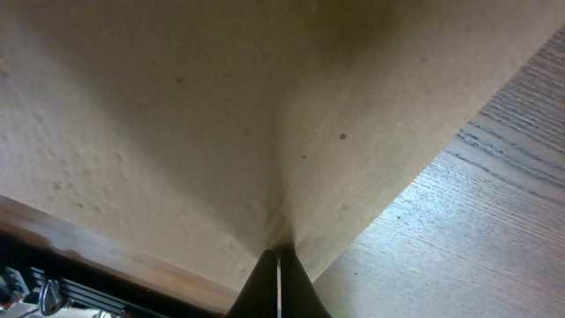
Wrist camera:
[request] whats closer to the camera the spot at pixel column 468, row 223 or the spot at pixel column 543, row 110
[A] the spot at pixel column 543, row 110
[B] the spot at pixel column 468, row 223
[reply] [A] the spot at pixel column 543, row 110
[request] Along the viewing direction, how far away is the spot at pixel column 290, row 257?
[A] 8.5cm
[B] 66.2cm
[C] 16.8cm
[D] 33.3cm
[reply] [A] 8.5cm
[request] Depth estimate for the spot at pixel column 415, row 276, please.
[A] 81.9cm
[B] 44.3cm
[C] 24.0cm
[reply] [C] 24.0cm
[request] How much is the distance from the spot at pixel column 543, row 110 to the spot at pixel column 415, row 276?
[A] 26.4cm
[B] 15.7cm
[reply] [B] 15.7cm
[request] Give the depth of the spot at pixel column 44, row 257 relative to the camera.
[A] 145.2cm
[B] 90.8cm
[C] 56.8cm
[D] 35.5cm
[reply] [D] 35.5cm
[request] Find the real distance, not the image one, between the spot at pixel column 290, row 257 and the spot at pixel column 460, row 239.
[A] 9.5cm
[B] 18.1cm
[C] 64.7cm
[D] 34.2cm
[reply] [B] 18.1cm
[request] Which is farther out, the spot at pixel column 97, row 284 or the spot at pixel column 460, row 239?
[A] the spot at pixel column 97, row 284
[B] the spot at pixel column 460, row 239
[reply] [A] the spot at pixel column 97, row 284
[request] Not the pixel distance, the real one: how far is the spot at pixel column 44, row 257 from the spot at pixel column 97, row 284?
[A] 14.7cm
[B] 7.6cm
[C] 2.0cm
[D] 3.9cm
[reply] [B] 7.6cm
